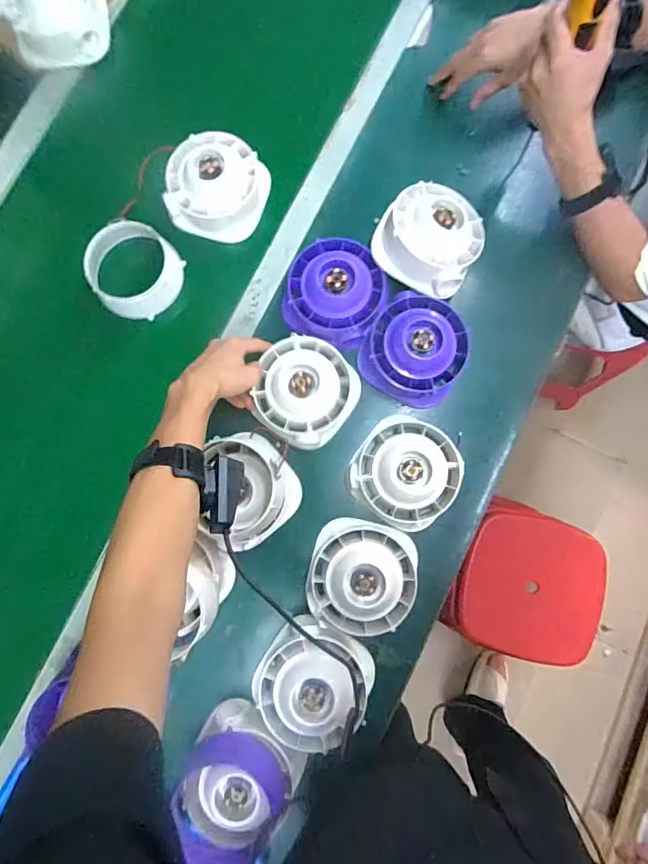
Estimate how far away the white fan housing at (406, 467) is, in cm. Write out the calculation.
Endpoints: (364, 439), (451, 505)
Physical size ≈ 14.2 cm
Apparent size = √((451 − 364)² + (505 − 439)²) = 109 px
Focal length ≈ 460 px
Distance = focal length × physical size / apparent size = 460 × 14.2 / 109 = 59.9 cm
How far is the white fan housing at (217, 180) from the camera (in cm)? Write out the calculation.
Endpoints: (217, 131), (217, 242)
Physical size ≈ 16.0 cm
Apparent size = 242 − 131 = 111 px
Distance = focal length × physical size / apparent size = 460 × 16.0 / 111 = 66.3 cm
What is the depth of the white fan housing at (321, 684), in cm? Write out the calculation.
Endpoints: (346, 635), (283, 746)
Physical size ≈ 15.7 cm
Apparent size = √((346 − 283)² + (746 − 635)²) = 128 px
Distance = focal length × physical size / apparent size = 460 × 15.7 / 128 = 56.4 cm
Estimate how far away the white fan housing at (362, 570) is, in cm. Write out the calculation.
Endpoints: (358, 519), (358, 638)
Physical size ≈ 15.2 cm
Apparent size = 638 − 519 = 119 px
Distance = focal length × physical size / apparent size = 460 × 15.2 / 119 = 58.8 cm
